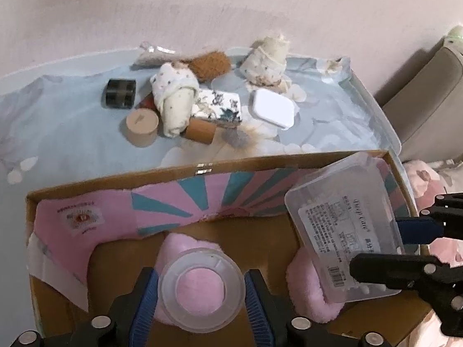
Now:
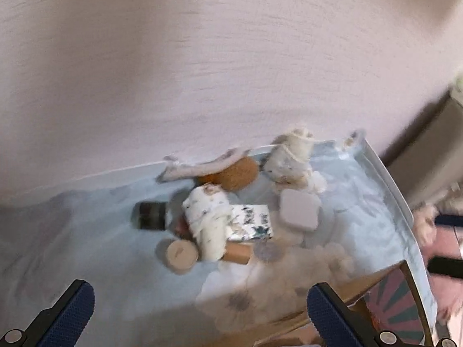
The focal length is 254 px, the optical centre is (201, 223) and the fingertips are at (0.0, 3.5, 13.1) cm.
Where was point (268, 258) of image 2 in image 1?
[238, 145]
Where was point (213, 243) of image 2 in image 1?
[174, 110]
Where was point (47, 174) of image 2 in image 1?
[26, 57]
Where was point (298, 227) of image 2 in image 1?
[271, 121]
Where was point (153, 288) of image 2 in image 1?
[110, 158]
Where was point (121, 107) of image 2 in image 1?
out of view
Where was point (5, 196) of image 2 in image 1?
out of view
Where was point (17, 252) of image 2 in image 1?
out of view
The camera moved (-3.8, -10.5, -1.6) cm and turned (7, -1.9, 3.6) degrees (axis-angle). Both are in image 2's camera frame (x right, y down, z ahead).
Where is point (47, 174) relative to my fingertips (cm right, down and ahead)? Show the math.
In image 1: (26, 57)
Lens distortion: too large to triangulate
Estimated depth: about 24.1 cm
Right of the camera: about -17.1 cm
Down from the camera: about -5.5 cm
From the fingertips = (right, down, depth) - fingertips = (-17.1, -5.5, 24.1) - (0.0, 3.5, 13.1) = (-17.1, -9.0, 11.0) cm
Would closing now pinch that exact spot? no
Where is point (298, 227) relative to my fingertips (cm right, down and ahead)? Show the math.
In image 1: (271, 121)
Lens distortion: too large to triangulate
Estimated depth: about 33.1 cm
Right of the camera: about 13.2 cm
Down from the camera: about 0.5 cm
From the fingertips = (right, down, depth) - fingertips = (13.2, 0.5, 33.1) - (0.0, 3.5, 13.1) = (13.2, -3.0, 20.0) cm
Would closing now pinch that exact spot? no
